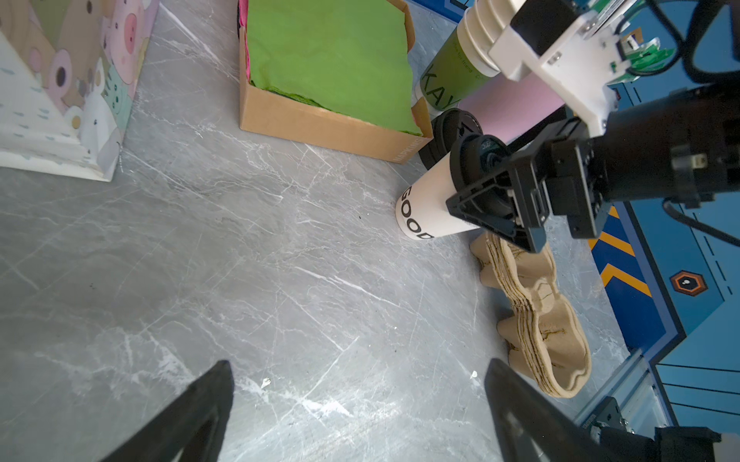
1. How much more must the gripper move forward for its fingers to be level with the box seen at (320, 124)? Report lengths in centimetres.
21.0 centimetres more.
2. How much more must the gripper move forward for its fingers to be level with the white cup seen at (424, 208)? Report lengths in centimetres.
19.6 centimetres more.
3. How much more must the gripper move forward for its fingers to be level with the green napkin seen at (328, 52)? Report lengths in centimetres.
26.0 centimetres more.
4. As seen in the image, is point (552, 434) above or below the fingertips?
In the image, point (552, 434) is below the fingertips.
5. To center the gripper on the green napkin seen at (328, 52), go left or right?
Left, that's it.
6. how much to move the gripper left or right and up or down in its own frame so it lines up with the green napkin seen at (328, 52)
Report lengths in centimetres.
It's 3.6 centimetres left and 11.8 centimetres up.
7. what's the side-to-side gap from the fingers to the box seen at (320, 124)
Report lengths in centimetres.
Maybe 4.1 centimetres left.
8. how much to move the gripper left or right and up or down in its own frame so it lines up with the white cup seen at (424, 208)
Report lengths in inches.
It's 2.7 inches right and 0.9 inches down.
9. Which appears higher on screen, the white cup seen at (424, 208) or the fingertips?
In the picture, the white cup seen at (424, 208) appears higher than the fingertips.
